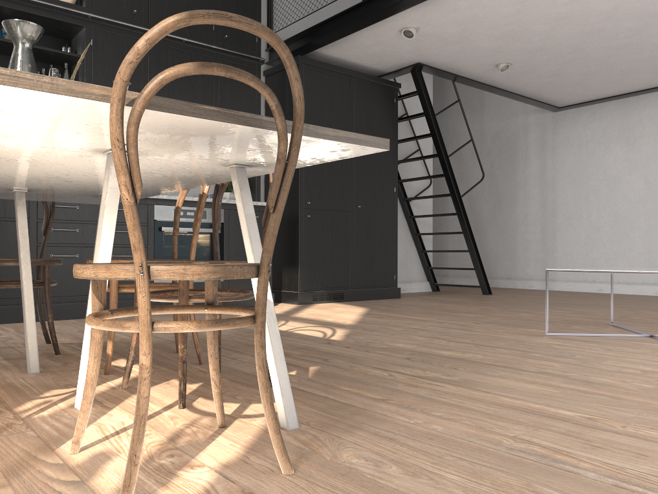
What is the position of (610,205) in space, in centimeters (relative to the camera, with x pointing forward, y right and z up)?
(732, 358, 53)

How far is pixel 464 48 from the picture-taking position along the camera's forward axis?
18.1 ft

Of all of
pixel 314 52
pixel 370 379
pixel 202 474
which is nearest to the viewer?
pixel 202 474

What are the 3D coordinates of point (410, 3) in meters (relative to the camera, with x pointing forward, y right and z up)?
(4.52, 0.64, 1.91)

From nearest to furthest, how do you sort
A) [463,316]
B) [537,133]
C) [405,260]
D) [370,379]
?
[370,379], [463,316], [405,260], [537,133]

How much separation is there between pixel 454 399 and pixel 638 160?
6.39 m

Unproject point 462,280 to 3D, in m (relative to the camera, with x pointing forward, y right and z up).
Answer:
(9.06, 2.10, -0.52)

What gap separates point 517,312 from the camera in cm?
478

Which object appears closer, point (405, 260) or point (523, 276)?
point (405, 260)

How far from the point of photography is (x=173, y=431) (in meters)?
1.52

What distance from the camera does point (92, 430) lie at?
1528 millimetres

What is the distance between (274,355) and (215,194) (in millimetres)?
920

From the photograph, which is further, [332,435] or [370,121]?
[370,121]

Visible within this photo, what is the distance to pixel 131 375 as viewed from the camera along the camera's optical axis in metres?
2.22

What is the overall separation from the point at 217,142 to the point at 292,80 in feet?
1.04

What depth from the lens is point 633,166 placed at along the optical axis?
23.3ft

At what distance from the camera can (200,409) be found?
1744 millimetres

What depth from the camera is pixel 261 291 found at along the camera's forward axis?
48.5 inches

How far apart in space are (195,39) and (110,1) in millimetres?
747

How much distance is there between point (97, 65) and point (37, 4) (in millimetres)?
555

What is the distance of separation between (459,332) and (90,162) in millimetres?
2467

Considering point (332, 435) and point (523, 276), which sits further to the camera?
point (523, 276)

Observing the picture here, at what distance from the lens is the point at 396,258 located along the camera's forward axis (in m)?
6.31
